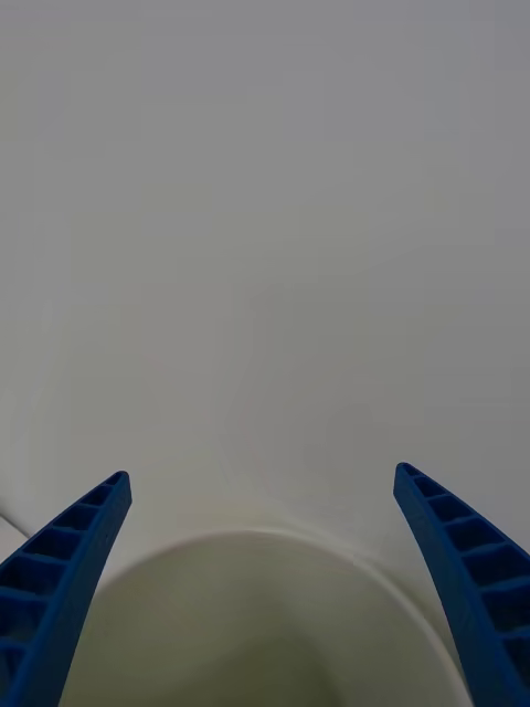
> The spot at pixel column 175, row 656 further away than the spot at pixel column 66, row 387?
No.
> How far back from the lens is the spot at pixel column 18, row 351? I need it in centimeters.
41.3
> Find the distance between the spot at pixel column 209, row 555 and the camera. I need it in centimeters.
27.7
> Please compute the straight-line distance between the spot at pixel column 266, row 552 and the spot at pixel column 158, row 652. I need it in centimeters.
9.0
